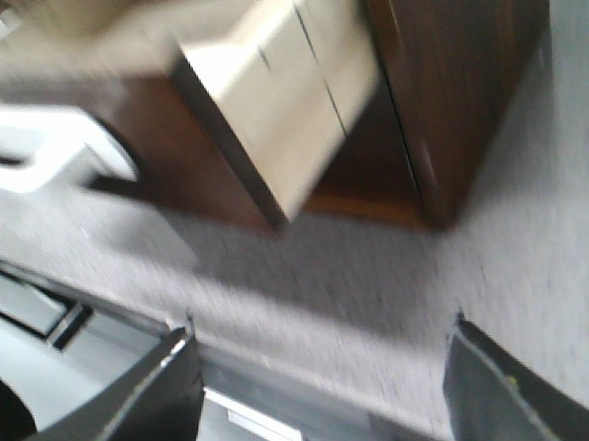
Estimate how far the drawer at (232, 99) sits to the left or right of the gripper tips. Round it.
Left: 3 centimetres
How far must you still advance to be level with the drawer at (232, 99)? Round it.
7 centimetres
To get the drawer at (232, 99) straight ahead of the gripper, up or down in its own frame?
Up
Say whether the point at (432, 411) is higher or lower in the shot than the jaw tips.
Lower
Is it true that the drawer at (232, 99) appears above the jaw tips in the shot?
Yes
